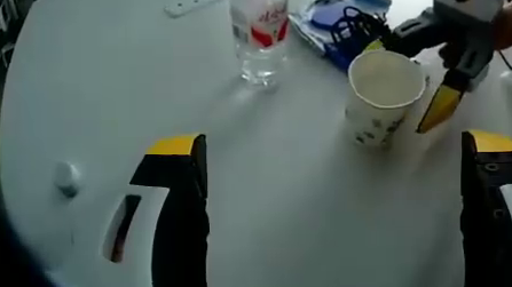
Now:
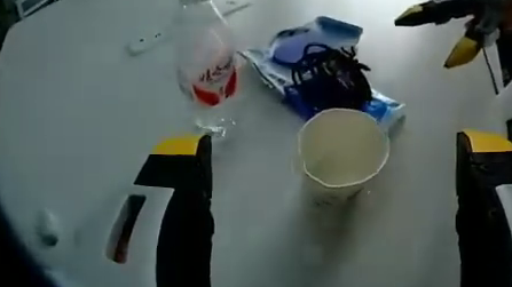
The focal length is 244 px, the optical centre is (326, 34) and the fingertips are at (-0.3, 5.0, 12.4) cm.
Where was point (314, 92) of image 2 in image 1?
[353, 48]
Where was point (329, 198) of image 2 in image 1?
[372, 127]
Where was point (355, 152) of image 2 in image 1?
[397, 82]
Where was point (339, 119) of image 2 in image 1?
[383, 58]
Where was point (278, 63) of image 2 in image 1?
[316, 25]
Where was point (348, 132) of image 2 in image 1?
[390, 70]
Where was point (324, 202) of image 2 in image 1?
[366, 135]
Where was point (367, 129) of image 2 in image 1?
[406, 67]
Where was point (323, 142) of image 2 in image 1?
[370, 72]
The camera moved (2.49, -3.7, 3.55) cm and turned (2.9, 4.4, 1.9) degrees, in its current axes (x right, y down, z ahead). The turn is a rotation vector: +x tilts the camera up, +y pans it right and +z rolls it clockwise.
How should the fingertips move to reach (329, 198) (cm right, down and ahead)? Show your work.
Same point in image 1: (372, 127)
Lens distortion: too large to triangulate
Depth ≈ 15.1 cm
Right of the camera ≈ 0.2 cm
Down from the camera ≈ 12.2 cm
Offset = (right, down, depth) - fingertips = (0.2, 12.2, 15.1) - (-0.3, 5.0, 12.4) = (0.5, 7.2, 2.7) cm
Between the fingers? no
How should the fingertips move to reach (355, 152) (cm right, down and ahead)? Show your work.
Same point in image 1: (397, 82)
Lens distortion: too large to triangulate
Depth ≈ 19.8 cm
Right of the camera ≈ 2.6 cm
Down from the camera ≈ 10.6 cm
Offset = (right, down, depth) - fingertips = (2.6, 10.6, 19.8) - (-0.3, 5.0, 12.4) = (2.9, 5.6, 7.4) cm
Between the fingers? no
